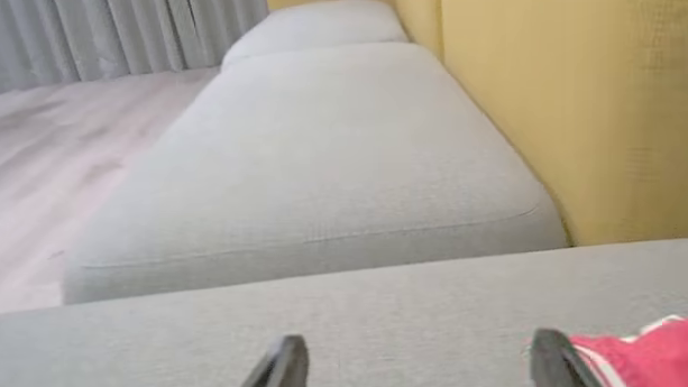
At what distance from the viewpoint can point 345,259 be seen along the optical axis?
57.7 cm

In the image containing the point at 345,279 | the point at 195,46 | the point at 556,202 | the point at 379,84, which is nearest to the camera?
the point at 345,279

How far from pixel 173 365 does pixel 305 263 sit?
253 millimetres

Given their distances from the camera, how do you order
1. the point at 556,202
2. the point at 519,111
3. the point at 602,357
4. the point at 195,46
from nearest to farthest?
the point at 602,357 → the point at 556,202 → the point at 519,111 → the point at 195,46

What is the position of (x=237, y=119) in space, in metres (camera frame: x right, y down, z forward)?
(-0.164, -0.111, 0.935)

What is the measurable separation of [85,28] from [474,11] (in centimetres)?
316.4

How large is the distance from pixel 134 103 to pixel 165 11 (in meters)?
0.918

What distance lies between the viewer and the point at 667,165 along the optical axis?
0.505 m

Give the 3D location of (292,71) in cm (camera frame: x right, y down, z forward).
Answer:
(-10.1, -24.4, 123.3)

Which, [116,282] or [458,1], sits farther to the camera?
[458,1]

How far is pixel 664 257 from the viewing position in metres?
0.402

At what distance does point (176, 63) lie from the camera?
3.759 m

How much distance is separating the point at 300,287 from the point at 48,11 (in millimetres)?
3797

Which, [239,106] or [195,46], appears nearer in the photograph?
[239,106]

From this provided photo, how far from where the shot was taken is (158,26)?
12.089 ft

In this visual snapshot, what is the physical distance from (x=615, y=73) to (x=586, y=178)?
0.114 meters

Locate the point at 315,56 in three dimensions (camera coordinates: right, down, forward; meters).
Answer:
(-0.059, -0.308, 1.386)

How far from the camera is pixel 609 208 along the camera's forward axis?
55.7 centimetres

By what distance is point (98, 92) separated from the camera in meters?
3.362

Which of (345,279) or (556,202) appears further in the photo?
(556,202)

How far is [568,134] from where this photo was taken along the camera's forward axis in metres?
0.625

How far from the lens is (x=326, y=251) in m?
0.580

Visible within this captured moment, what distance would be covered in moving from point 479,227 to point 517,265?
0.175 meters
